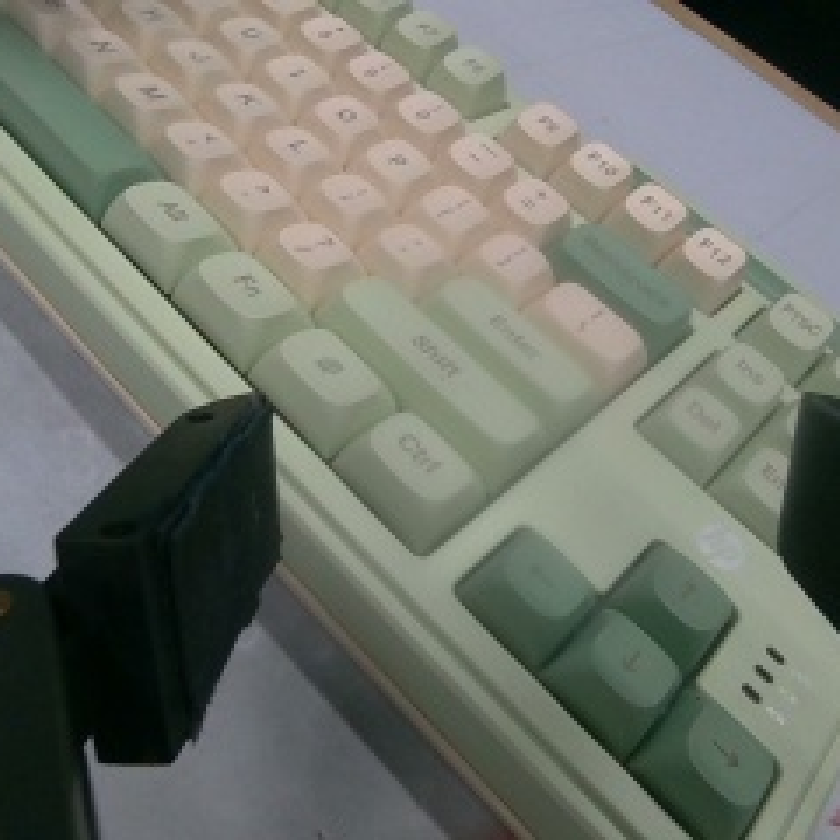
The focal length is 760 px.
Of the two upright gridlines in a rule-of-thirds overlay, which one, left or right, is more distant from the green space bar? Right
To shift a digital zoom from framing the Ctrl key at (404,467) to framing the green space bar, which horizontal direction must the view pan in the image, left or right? Left
